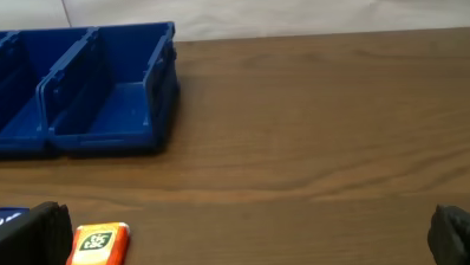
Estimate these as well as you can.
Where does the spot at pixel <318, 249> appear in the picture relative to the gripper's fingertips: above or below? below
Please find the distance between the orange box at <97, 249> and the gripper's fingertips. 21.7 centimeters
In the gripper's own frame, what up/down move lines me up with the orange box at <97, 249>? down 15.2 centimeters
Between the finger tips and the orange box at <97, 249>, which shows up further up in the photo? the finger tips
